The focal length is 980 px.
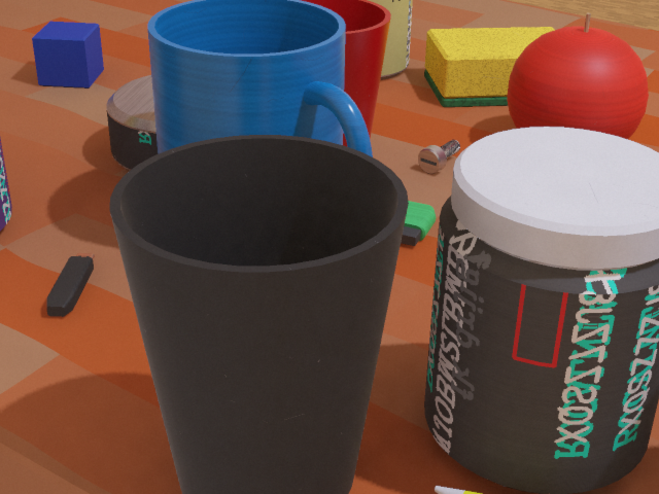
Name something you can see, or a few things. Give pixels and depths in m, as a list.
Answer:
- plug [70,284]: 0.432 m
- block [68,55]: 0.639 m
- jar [555,306]: 0.290 m
- bolt [437,156]: 0.540 m

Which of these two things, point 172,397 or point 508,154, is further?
point 508,154

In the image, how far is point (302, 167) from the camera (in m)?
0.325

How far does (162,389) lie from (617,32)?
1.953 feet

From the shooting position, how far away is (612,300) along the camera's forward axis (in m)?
0.287

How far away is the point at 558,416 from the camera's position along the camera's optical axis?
309 millimetres

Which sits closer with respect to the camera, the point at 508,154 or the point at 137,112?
the point at 508,154

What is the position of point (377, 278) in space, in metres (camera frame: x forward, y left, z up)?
(0.274, -0.013, -0.009)

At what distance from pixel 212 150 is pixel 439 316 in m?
0.093

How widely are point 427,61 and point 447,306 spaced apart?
0.377 metres

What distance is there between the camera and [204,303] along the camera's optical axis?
260mm

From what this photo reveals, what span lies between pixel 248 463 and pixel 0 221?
0.234 m

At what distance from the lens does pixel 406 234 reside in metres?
0.475

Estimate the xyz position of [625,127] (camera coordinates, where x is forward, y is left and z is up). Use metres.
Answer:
(0.535, -0.163, 0.066)

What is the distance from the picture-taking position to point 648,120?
0.621 metres

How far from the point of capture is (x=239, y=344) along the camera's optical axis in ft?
0.874

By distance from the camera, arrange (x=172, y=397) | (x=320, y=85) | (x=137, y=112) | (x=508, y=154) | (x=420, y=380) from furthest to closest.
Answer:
(x=137, y=112), (x=320, y=85), (x=420, y=380), (x=508, y=154), (x=172, y=397)

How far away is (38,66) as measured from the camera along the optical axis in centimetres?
64.4
